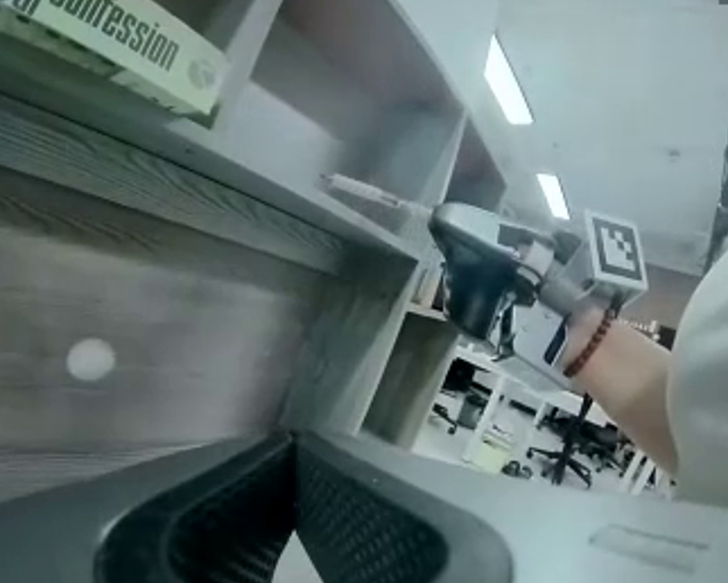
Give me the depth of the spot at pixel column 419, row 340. Approx. 693 millimeters.
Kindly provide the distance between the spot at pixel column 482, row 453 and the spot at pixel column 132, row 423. Approx. 2743 millimeters.
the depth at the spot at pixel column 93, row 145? Approx. 206 millimeters.
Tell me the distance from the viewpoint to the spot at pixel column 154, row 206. Approx. 269 millimeters.
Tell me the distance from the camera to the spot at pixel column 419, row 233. Approx. 445 millimeters.
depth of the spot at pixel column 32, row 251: Approx. 206 millimeters.
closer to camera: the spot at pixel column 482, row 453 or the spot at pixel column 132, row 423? The spot at pixel column 132, row 423.
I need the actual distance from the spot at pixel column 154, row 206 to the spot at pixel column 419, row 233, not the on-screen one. Approx. 317 millimeters.
